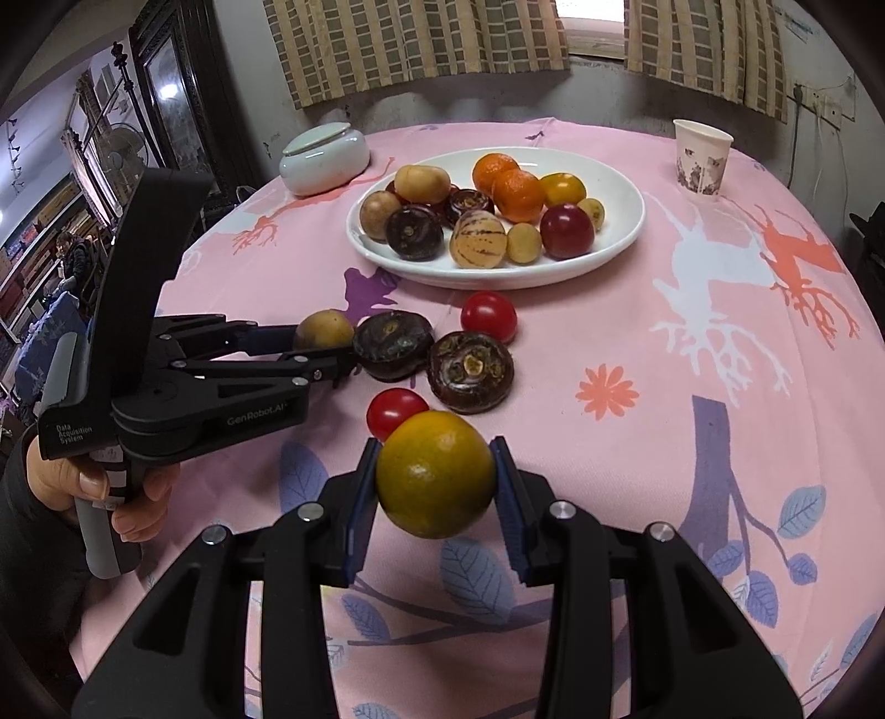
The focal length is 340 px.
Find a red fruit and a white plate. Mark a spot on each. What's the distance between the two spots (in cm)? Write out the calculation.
Red fruit: pixel (490, 313), depth ≈ 18.2 cm
White plate: pixel (625, 206), depth ≈ 23.4 cm
Gap across the image ≈ 16.6 cm
Depth gap = 23.4 - 18.2 = 5.2 cm
Total distance = √(gap across the image² + depth gap²) = √(16.6² + 5.2²) = 17.4 cm
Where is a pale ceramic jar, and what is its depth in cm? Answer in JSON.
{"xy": [327, 156], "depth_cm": 38.6}
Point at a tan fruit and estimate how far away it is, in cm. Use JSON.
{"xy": [477, 245], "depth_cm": 20.4}
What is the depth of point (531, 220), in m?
0.253
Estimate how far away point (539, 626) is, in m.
0.102
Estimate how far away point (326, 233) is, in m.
0.325
